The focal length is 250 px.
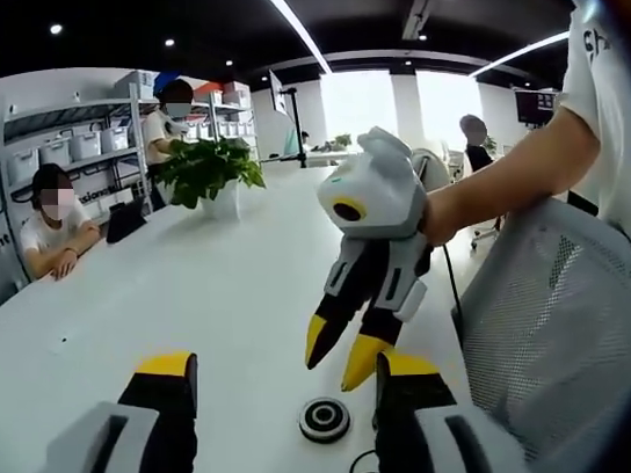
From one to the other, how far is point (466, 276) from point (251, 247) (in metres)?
1.854

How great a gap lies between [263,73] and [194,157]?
5.316 metres

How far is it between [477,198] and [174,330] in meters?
0.420

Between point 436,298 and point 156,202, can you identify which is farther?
point 156,202

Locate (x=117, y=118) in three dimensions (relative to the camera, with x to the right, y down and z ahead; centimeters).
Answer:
(-232.7, -146.0, 196.3)

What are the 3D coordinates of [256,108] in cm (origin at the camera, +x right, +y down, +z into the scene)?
(-137.7, -316.3, 530.6)

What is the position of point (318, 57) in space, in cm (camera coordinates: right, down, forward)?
(12.9, -330.9, 364.3)

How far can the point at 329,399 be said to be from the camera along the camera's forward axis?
0.583 ft

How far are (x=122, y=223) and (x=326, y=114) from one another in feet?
17.880

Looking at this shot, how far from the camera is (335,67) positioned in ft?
15.622

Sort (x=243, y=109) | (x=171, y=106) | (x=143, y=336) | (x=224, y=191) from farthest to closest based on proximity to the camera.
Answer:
1. (x=243, y=109)
2. (x=171, y=106)
3. (x=224, y=191)
4. (x=143, y=336)

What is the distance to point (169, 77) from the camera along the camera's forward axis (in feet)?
8.551

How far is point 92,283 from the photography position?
0.412 metres

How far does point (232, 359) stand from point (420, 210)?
0.249 m

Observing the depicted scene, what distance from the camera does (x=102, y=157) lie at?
56.59 inches

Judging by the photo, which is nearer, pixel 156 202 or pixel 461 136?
pixel 156 202

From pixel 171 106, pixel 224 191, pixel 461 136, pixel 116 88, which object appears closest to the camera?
pixel 224 191

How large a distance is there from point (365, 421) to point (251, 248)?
0.437 metres

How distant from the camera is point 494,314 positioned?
0.703 feet

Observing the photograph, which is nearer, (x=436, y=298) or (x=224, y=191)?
(x=436, y=298)

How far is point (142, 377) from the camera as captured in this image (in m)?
0.067

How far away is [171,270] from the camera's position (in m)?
0.464

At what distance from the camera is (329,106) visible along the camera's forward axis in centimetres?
520.0
